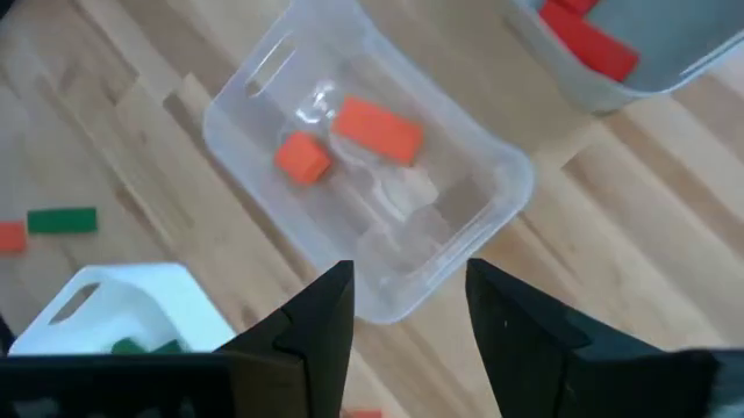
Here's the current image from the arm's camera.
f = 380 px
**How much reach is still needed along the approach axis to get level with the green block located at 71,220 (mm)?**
266 millimeters

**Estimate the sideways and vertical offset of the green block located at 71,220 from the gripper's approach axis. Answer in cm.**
left: 33.3 centimeters / down: 9.1 centimeters

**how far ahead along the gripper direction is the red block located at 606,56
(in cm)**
19.0 centimeters

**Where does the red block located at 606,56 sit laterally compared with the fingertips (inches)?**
right: 5.9 inches

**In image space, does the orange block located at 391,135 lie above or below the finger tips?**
above

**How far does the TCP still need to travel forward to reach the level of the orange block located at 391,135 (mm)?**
188 millimeters

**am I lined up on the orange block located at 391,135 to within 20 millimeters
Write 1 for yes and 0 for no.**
1

